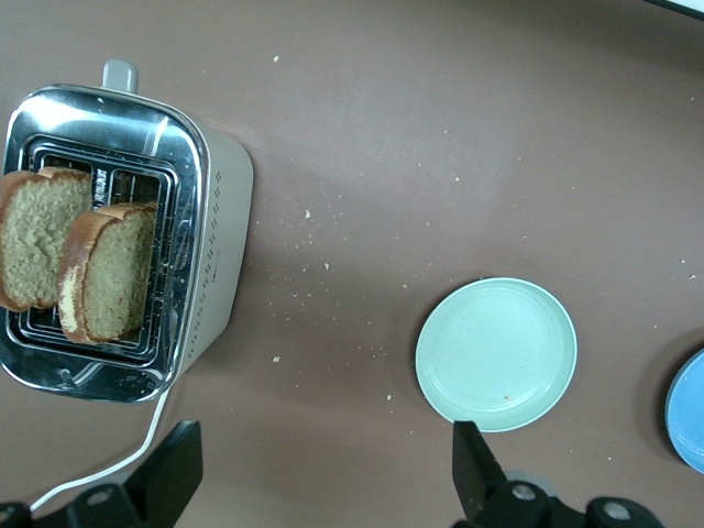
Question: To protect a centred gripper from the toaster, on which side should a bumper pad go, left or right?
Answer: Left.

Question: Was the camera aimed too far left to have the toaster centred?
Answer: No.

